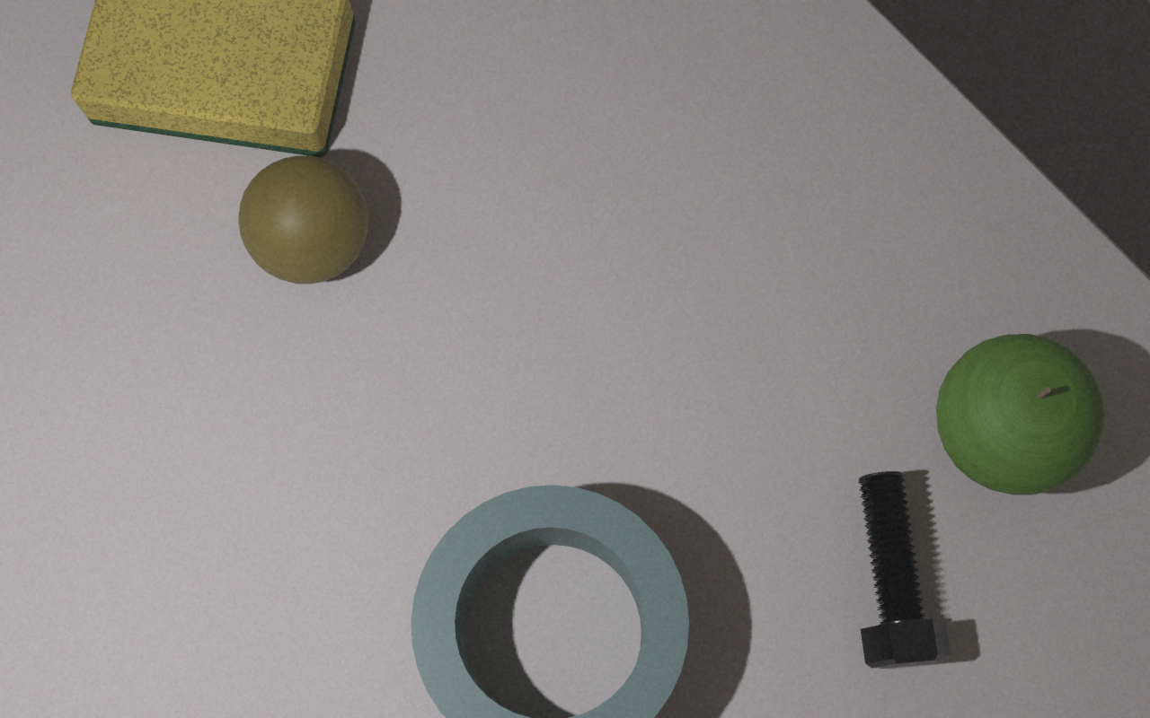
Tell me how far into the scene the ball seen at column 303, row 220 sits, measured from the camera. Answer in cm. Format: JSON

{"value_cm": 64.5}

Check whether the distance from the camera to the bolt seen at column 896, row 582 exceeds 90 cm. Format: JSON

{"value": false}

How far do you reckon point column 459, row 674 is from the bolt seen at column 896, row 582? Answer in cm. Format: JSON

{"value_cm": 18.6}

